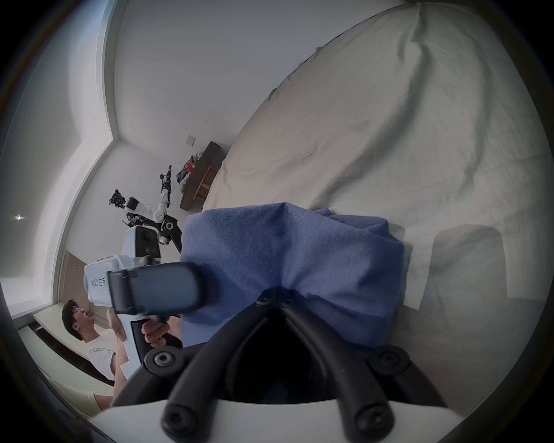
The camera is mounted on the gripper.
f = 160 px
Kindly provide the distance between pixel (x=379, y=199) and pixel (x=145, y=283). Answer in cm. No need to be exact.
17 centimetres
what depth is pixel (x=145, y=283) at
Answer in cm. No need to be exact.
8 centimetres
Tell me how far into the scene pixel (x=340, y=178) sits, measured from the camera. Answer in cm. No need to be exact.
14 centimetres
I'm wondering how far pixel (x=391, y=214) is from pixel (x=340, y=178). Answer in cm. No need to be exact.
6 centimetres
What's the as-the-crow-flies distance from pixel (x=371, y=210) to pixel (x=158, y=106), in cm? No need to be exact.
216 centimetres
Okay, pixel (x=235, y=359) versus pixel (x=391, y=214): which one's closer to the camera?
Pixel (x=235, y=359)
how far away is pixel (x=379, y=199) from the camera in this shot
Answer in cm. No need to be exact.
10 centimetres
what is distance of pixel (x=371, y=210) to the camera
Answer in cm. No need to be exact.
10 centimetres
